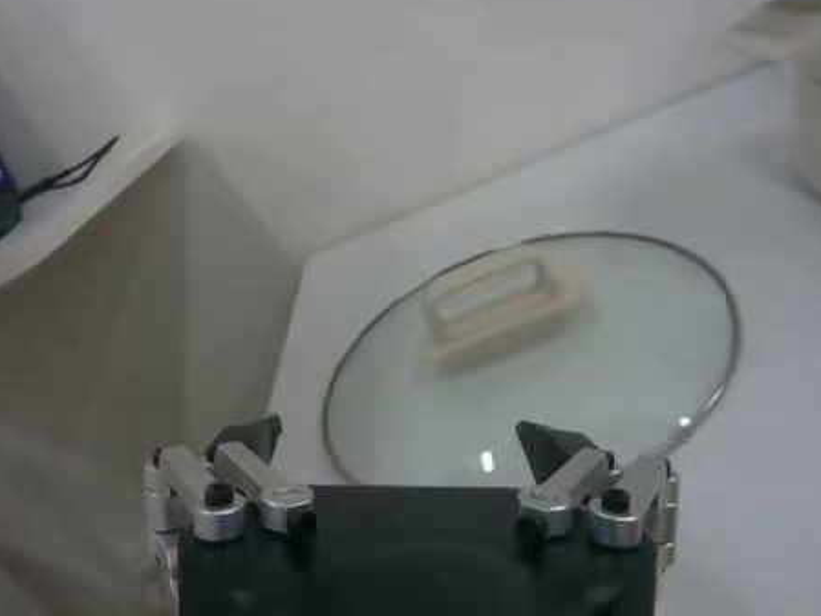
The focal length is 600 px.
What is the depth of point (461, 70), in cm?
63.1
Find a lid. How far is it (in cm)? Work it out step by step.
Location: (571, 331)
Endpoints: (324, 408), (736, 315)
Apparent size = √((736 - 324)² + (408 - 315)²) = 422 px
True size ≈ 27.9 cm
Depth = focal length × true size / apparent size = 600 × 27.9 / 422 = 39.7 cm
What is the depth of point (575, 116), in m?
0.652
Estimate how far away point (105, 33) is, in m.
0.619
